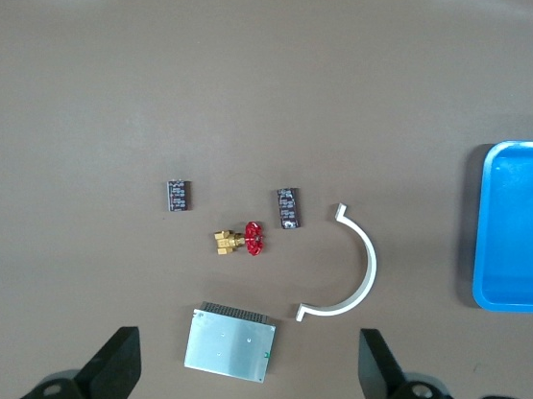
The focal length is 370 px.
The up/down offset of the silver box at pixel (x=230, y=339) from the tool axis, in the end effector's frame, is 178 millimetres down.
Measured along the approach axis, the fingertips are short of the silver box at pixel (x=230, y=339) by 401 millimetres.
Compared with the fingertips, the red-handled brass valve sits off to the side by 60 millimetres left.
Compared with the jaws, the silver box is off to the left.
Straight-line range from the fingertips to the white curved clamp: 448 millimetres.
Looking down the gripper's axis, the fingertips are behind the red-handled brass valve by 413 millimetres.
